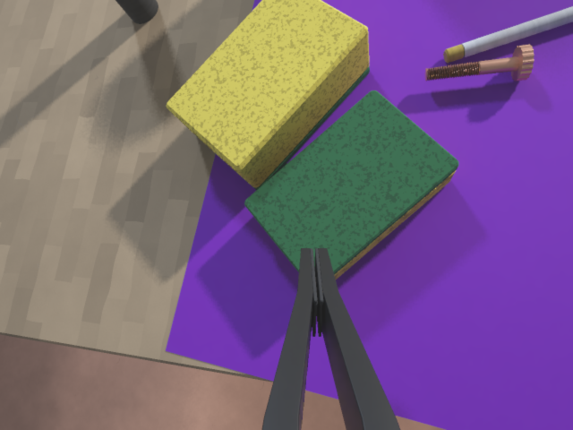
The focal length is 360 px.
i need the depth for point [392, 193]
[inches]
Roughly 7.5 in.
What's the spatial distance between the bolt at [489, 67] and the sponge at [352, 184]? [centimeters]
Roughly 10.8 cm.
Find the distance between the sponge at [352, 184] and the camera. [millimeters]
The depth is 198 mm.
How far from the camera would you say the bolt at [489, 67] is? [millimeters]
Roughly 209 mm from the viewpoint.
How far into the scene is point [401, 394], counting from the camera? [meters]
Maybe 0.190 m.
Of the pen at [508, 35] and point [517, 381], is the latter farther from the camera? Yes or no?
no
